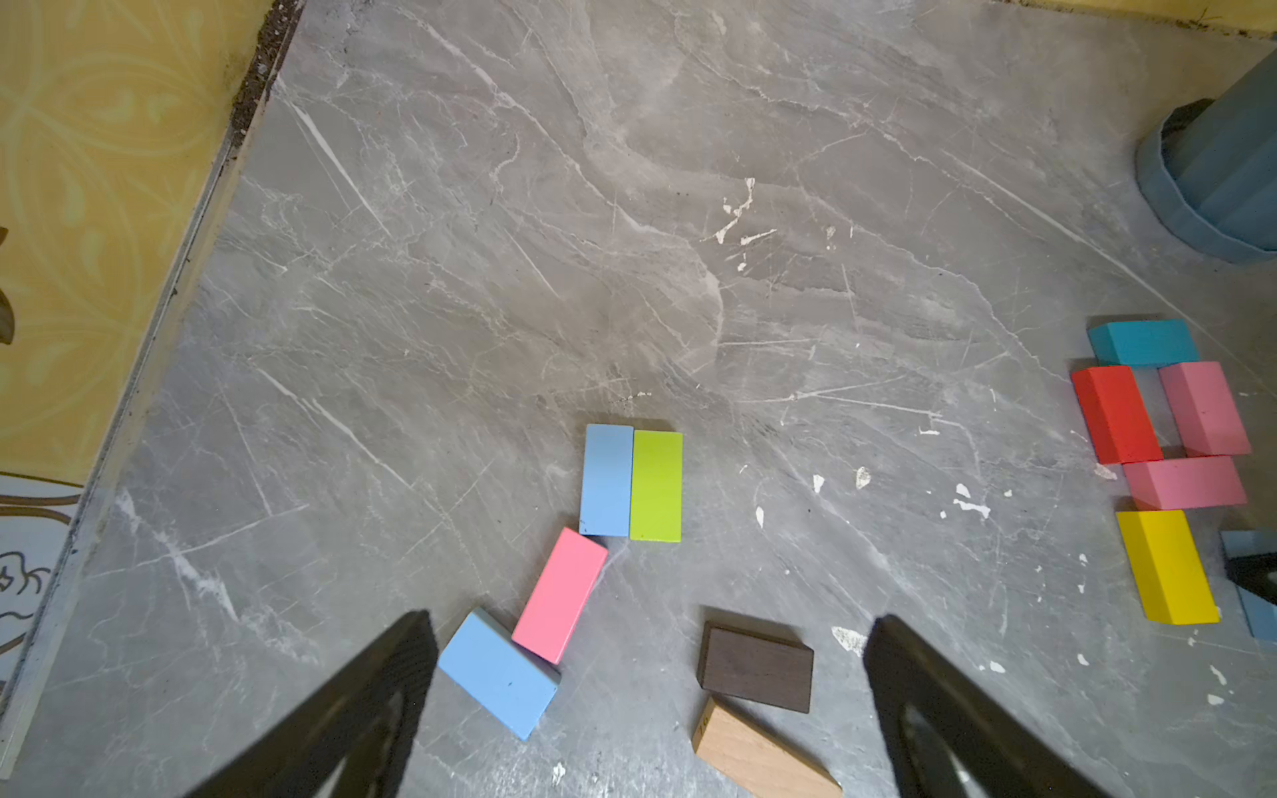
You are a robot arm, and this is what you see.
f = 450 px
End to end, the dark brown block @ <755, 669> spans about 0.061 m.
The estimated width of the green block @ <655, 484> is 0.030 m.
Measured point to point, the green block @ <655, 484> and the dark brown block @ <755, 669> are 0.107 m apart.
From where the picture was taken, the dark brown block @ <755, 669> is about 0.242 m away.
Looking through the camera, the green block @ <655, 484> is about 0.264 m away.
